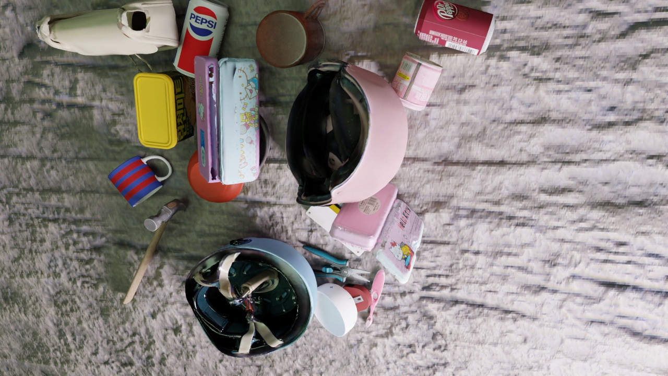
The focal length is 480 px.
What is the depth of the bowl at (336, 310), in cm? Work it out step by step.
Edges: (335, 283), (335, 336)
True size ≈ 10.4 cm
Apparent size = 336 - 283 = 53 px
Depth = focal length · true size / apparent size = 480 · 10.4 / 53 = 94.2 cm
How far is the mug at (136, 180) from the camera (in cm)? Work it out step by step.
Edges: (121, 194), (165, 158)
True size ≈ 11.5 cm
Apparent size = √((165 - 121)² + (194 - 158)²) = 57 px
Depth = focal length · true size / apparent size = 480 · 11.5 / 57 = 96.8 cm
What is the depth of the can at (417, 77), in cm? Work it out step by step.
Edges: (426, 59), (405, 107)
True size ≈ 8.5 cm
Apparent size = √((426 - 405)² + (107 - 59)²) = 52 px
Depth = focal length · true size / apparent size = 480 · 8.5 / 52 = 78.5 cm
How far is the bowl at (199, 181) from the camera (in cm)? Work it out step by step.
Edges: (188, 162), (237, 196)
True size ≈ 11.8 cm
Apparent size = √((237 - 188)² + (196 - 162)²) = 60 px
Depth = focal length · true size / apparent size = 480 · 11.8 / 60 = 94.4 cm
